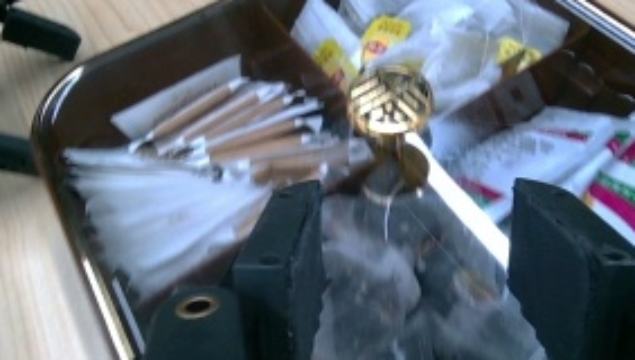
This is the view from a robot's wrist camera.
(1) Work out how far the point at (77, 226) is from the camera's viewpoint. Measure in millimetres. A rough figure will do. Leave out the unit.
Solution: 202
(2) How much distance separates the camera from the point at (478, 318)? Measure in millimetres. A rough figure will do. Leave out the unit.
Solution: 161
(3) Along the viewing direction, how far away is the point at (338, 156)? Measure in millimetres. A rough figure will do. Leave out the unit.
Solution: 207
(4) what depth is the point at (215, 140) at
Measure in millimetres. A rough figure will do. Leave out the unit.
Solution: 242
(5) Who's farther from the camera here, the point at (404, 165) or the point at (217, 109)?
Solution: point at (217, 109)
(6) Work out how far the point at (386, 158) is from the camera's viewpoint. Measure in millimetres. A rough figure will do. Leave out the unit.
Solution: 205
